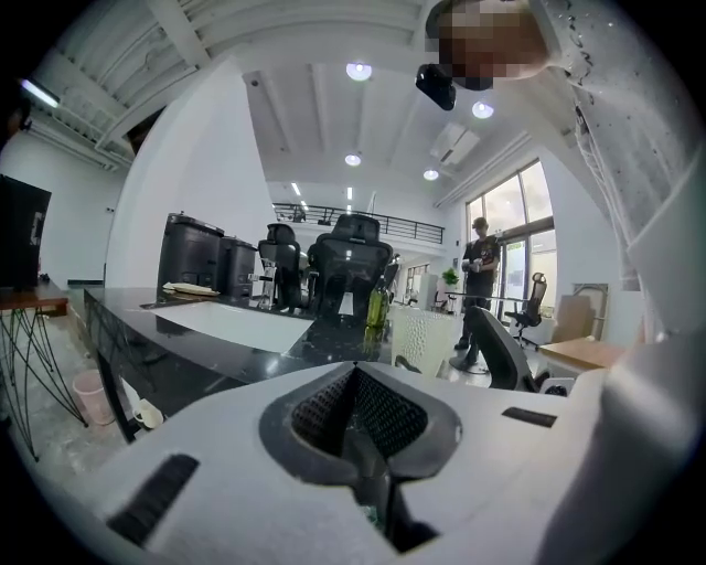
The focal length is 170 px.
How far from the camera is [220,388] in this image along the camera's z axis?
136 mm

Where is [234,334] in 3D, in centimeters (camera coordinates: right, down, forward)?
(-35.8, 16.2, 42.3)

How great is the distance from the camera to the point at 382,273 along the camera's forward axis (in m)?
1.06

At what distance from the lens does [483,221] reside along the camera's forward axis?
1.69 meters

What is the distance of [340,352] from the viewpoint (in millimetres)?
312

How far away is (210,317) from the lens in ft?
1.44

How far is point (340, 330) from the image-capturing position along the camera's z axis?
457 millimetres

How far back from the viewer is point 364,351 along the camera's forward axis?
335mm

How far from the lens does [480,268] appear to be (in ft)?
5.15

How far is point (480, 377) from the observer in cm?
120.3
